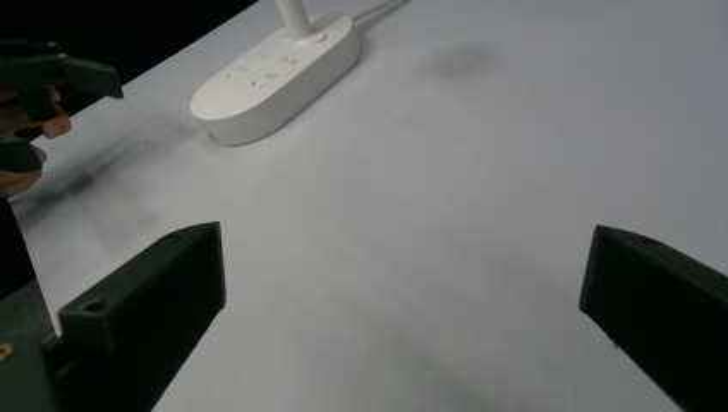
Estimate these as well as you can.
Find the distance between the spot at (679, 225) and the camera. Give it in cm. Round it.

Around 17 cm.

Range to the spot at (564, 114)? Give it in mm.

It's roughly 234 mm from the lens.

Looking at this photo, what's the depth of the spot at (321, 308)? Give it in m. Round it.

Looks like 0.20 m.

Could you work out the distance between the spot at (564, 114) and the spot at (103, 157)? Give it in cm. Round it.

About 43 cm.

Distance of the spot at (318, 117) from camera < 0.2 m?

nope

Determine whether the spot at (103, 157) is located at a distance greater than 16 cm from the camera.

yep

